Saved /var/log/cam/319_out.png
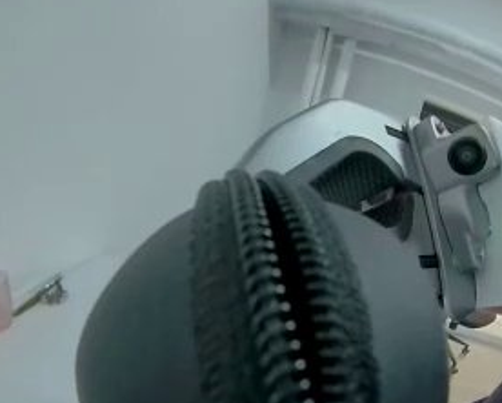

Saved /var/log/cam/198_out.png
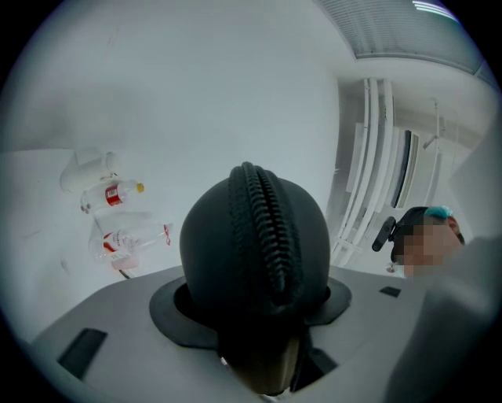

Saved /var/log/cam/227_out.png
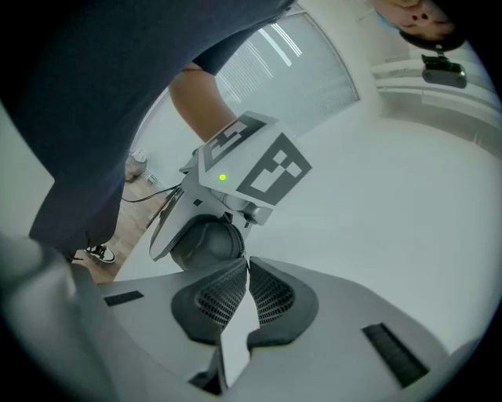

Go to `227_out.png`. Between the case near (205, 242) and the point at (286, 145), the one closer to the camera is the point at (286, 145).
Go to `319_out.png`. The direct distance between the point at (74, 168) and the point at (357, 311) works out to 27.2 inches.
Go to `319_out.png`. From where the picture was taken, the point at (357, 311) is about 1.9 inches away.
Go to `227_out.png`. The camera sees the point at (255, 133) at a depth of 3.5 inches.
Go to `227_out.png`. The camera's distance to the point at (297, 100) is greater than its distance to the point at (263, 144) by 32.3 inches.
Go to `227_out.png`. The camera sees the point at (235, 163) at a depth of 3.7 inches.
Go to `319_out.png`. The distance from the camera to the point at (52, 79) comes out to 18.8 inches.
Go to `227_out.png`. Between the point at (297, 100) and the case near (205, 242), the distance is 54.1 inches.
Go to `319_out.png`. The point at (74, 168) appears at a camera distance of 23.0 inches.
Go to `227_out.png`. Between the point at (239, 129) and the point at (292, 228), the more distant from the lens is the point at (292, 228).
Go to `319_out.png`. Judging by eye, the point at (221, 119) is 53.9 inches from the camera.
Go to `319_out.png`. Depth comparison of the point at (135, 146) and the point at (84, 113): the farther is the point at (135, 146).
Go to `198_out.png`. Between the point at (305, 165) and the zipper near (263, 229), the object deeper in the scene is the point at (305, 165).
